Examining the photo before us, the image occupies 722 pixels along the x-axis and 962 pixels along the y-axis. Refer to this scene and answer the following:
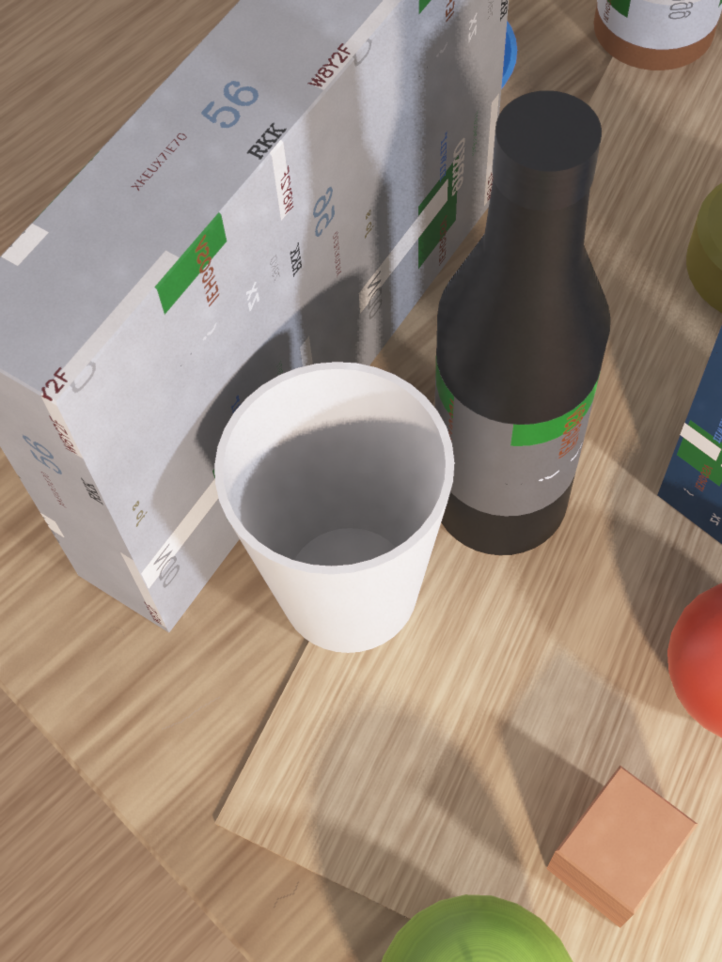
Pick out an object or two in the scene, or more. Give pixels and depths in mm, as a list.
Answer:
- block (620, 846): 460 mm
- cup (337, 497): 537 mm

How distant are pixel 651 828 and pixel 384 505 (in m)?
0.166

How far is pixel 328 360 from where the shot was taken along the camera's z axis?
551mm

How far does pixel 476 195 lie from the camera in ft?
2.023

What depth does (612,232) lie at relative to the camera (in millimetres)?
630

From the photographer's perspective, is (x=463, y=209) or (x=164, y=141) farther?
(x=463, y=209)

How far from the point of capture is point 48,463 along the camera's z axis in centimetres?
43.4

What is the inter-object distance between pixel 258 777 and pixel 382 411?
0.515ft

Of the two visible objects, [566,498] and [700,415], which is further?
[566,498]

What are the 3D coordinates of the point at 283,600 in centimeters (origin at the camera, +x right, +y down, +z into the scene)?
(-3.0, 4.6, 49.0)

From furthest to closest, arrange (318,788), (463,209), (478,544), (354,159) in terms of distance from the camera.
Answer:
(463,209), (478,544), (318,788), (354,159)

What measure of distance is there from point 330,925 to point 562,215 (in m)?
0.282

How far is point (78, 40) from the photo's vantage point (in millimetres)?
1643

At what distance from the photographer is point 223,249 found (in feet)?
1.369

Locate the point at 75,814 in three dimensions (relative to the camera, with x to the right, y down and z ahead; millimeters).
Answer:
(-266, 311, 1191)

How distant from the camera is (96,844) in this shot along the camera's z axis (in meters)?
1.178

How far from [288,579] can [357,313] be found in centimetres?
15.4

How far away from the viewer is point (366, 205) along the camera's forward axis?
0.503 metres
